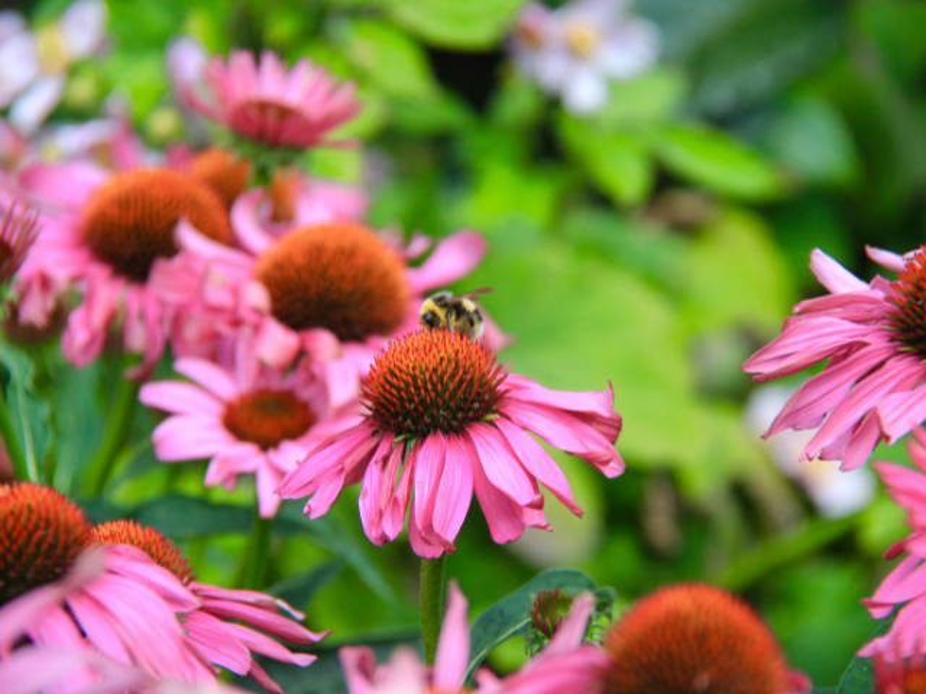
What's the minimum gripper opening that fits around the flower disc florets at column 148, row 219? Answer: ~3.4 cm
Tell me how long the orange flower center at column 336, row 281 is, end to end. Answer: ~3.6 cm
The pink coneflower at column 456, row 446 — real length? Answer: ~6.7 cm
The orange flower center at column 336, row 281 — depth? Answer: ~41.5 cm
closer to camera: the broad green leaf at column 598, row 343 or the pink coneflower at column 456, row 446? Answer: the pink coneflower
